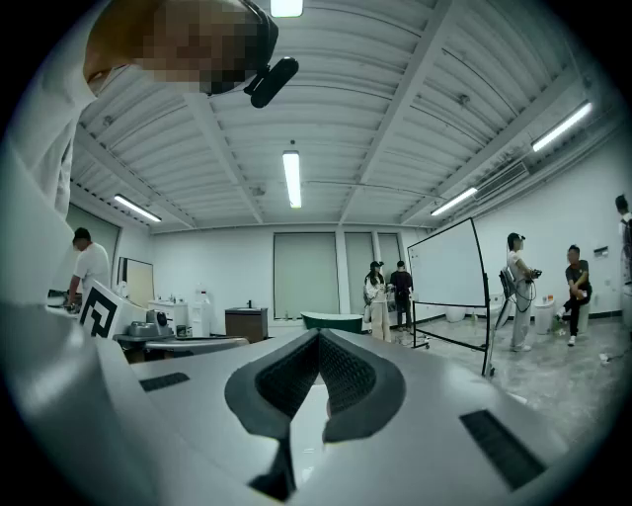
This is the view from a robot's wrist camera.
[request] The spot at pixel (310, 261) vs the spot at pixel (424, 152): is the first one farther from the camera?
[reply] Yes.
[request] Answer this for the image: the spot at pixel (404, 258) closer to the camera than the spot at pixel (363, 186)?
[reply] No.
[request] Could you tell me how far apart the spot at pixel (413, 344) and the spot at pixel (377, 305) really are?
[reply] 1.14 m.
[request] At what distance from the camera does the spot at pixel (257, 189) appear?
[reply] 2.57 m.
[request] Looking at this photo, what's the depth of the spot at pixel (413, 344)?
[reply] 2.46 m.
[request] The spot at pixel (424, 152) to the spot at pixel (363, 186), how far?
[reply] 1.22 m.
